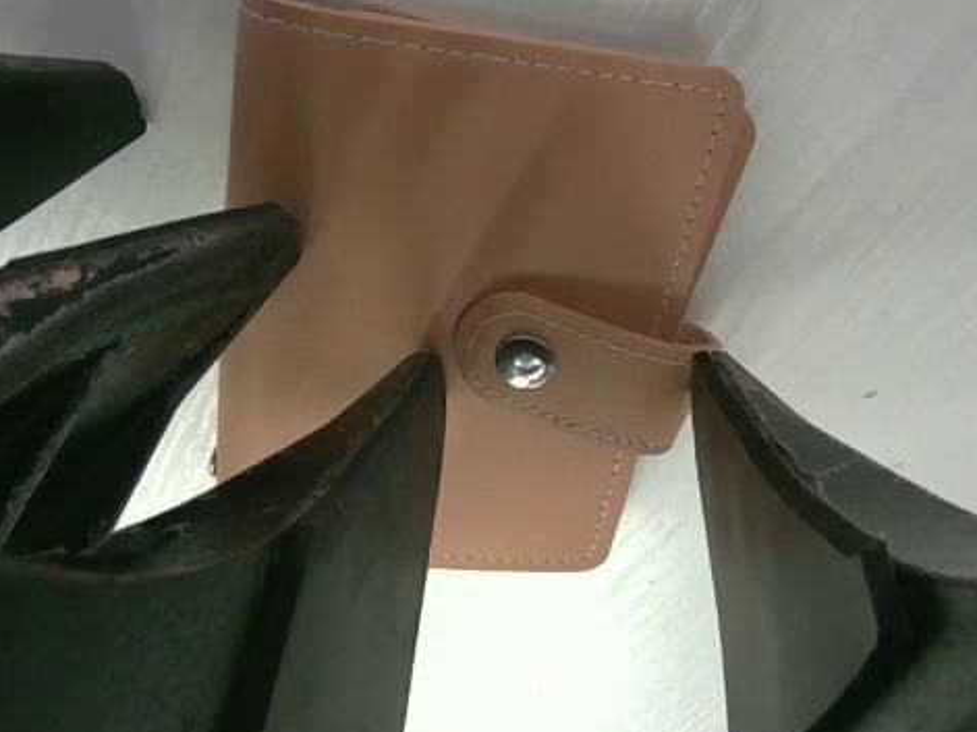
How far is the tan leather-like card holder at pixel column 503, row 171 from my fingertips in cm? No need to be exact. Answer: approximately 4 cm
